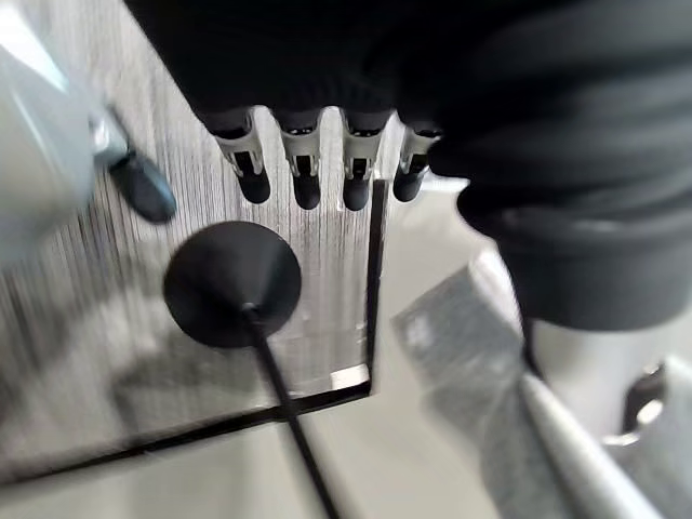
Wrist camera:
> I want to know how far the surface at (70,250) is from the camera. No need to be exact. Spell it out.
fifty-two centimetres
> camera to the surface at (185,349) distance pls
No need to be exact. Spell it out.
sixty-one centimetres
> Find the depth of the surface at (614,169). No need to be exact. Spell it out.
seven centimetres
